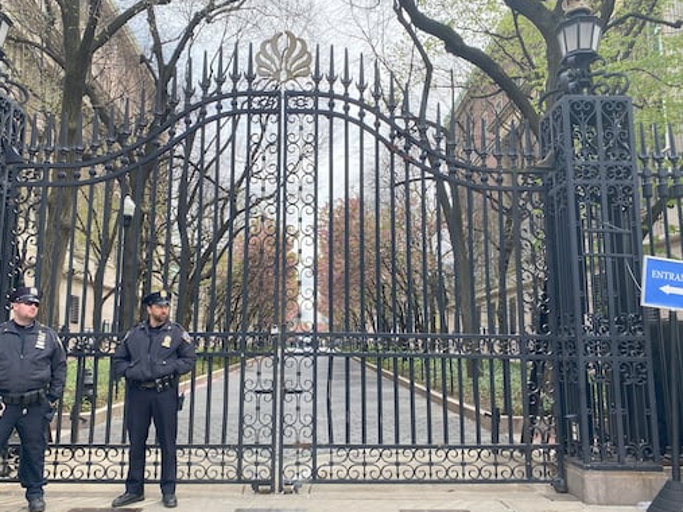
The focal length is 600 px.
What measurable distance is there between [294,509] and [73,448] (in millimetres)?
2604

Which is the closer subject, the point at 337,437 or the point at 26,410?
the point at 26,410

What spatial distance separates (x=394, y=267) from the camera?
6.68 m

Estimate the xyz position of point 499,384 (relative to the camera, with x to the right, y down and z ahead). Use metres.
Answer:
(4.27, 3.48, 16.30)

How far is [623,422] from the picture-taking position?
6.50m

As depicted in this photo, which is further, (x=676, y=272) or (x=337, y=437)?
(x=337, y=437)

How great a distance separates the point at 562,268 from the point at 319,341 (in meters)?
2.94

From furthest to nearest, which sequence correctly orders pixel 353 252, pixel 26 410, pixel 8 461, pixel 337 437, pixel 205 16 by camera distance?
pixel 353 252
pixel 205 16
pixel 337 437
pixel 8 461
pixel 26 410

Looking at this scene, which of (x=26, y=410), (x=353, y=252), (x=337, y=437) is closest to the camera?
(x=26, y=410)

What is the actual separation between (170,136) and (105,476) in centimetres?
402

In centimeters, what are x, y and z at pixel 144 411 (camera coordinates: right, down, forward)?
(-196, 155, 589)

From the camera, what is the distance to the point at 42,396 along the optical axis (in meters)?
5.65

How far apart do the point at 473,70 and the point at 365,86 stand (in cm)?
1393

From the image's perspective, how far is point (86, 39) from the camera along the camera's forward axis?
12.4 meters

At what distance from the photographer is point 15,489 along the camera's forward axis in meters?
6.44

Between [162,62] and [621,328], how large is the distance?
14547 mm

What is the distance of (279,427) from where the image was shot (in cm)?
677

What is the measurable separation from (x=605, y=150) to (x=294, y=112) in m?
3.69

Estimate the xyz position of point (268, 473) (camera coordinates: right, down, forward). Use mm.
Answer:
(-878, 2618, 7166)

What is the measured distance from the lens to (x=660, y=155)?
703 centimetres

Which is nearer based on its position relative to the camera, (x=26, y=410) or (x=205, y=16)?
(x=26, y=410)

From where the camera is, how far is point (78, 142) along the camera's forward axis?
6940 millimetres

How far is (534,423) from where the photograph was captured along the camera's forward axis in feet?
22.7
